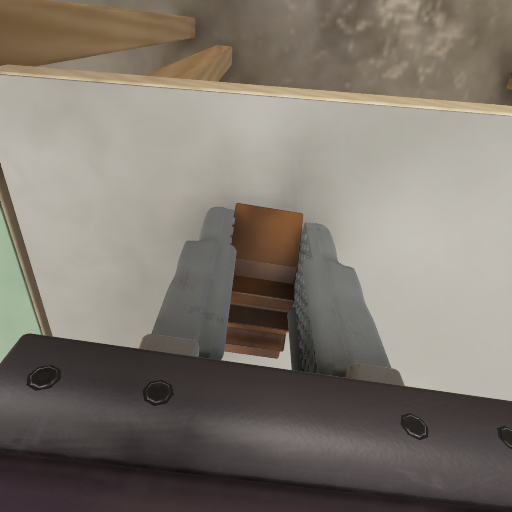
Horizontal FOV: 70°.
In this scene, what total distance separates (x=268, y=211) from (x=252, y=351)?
59mm

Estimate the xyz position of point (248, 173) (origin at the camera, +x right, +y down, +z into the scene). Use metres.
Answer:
(-0.004, -0.041, 0.184)

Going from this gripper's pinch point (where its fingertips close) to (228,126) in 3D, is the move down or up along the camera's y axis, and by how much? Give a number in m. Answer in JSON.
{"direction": "up", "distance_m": 0.056}

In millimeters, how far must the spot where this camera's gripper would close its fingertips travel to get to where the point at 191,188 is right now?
59

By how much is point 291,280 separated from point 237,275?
0.070 feet

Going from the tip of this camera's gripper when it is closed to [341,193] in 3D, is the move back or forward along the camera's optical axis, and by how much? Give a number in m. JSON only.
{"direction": "forward", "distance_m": 0.035}

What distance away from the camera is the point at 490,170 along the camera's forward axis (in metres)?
0.18

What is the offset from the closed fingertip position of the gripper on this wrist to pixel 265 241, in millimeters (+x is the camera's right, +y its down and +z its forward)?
(1, -1, -8)

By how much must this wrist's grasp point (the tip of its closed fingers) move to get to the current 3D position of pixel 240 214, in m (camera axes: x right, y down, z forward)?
(-0.009, -0.012, -0.006)

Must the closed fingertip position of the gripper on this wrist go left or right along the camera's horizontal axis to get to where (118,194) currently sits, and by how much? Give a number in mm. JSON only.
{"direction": "left", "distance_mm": 75}

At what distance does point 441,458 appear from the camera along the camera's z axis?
5.8cm

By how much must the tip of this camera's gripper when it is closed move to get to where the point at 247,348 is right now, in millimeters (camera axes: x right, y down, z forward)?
(-7, 44, 1)

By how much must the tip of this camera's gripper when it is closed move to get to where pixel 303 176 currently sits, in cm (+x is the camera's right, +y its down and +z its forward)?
(2.1, -3.5, 3.1)

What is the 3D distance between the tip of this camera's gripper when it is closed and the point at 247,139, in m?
0.06

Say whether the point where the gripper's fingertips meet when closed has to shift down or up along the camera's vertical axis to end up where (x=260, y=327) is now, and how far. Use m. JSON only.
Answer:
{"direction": "down", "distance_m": 0.032}

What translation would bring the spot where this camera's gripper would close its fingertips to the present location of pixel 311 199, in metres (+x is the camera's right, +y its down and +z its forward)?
(0.026, -0.025, 0.037)

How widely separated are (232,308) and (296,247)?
3.5 cm

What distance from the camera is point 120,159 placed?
181 millimetres

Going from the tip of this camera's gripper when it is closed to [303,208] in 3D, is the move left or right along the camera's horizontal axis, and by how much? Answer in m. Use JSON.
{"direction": "right", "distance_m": 0.022}

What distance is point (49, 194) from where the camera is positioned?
0.19 m
